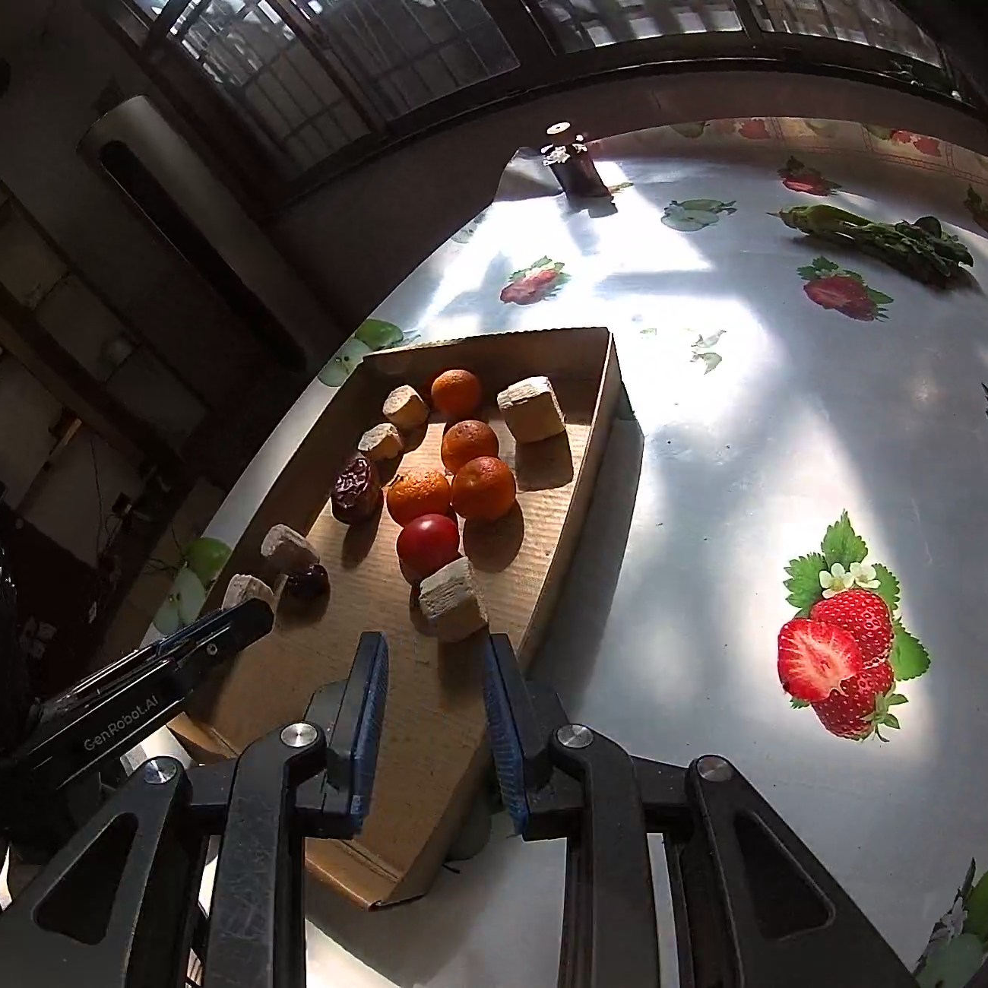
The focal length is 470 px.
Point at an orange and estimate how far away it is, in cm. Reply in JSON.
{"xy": [484, 485], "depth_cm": 22.6}
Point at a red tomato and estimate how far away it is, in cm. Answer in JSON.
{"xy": [429, 539], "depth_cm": 22.4}
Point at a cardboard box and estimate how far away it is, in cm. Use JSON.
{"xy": [434, 739], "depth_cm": 19.1}
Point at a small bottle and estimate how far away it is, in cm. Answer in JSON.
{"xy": [569, 159], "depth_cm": 42.6}
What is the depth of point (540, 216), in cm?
46.6
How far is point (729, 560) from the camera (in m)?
0.169
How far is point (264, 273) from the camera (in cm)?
161.5
